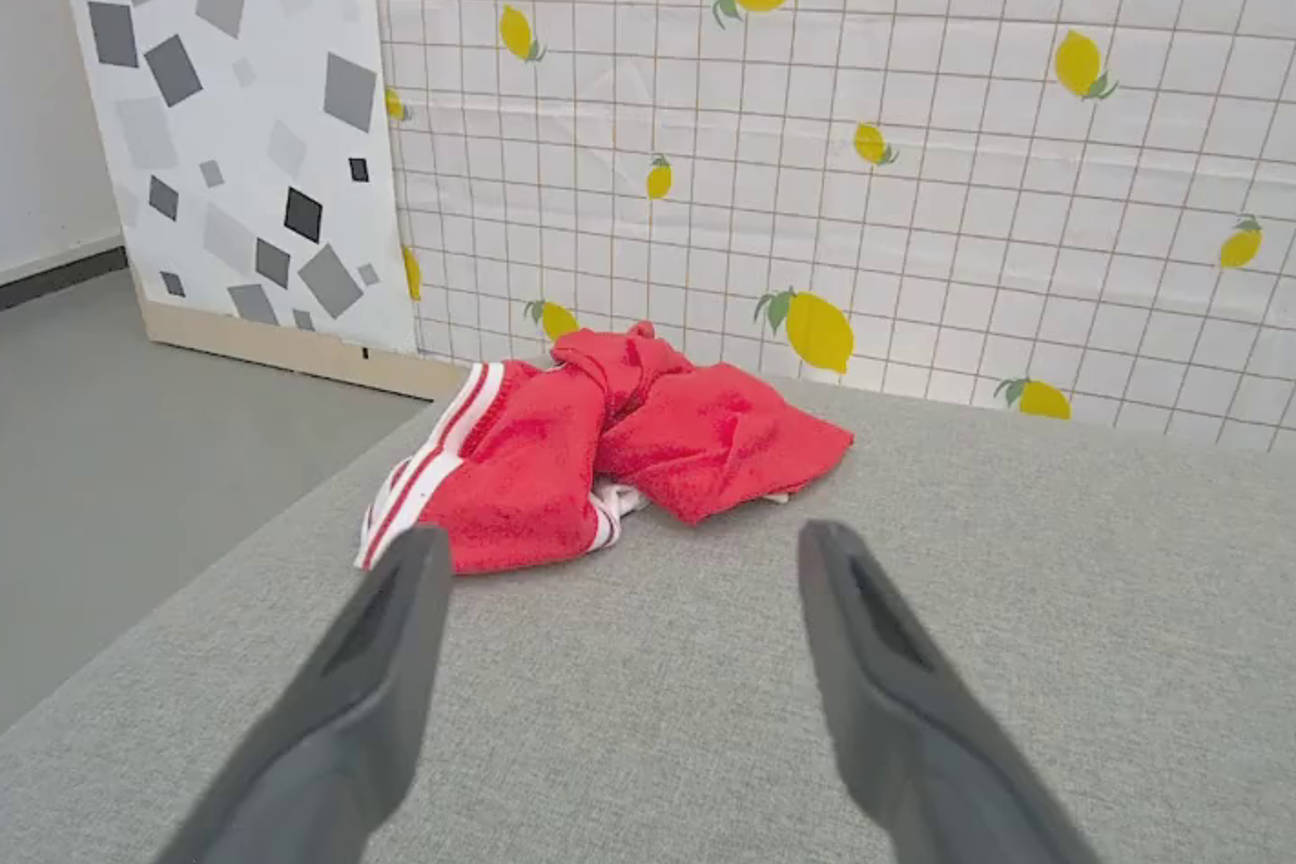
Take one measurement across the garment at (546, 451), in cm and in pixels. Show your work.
Real size ≈ 19.2 cm
Edges: (375, 498), (774, 390)
Size in the image = √((774 - 375)² + (498 - 390)²) = 413 px
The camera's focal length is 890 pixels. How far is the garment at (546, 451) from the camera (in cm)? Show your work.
Depth = focal length · real size / size in the image = 890 · 19.2 / 413 = 41.4 cm
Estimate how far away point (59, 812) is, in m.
0.286
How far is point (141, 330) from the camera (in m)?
1.623
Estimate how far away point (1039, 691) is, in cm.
29.9
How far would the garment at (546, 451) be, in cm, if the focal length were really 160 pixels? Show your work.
Depth = focal length · real size / size in the image = 160 · 19.2 / 413 = 7.4 cm
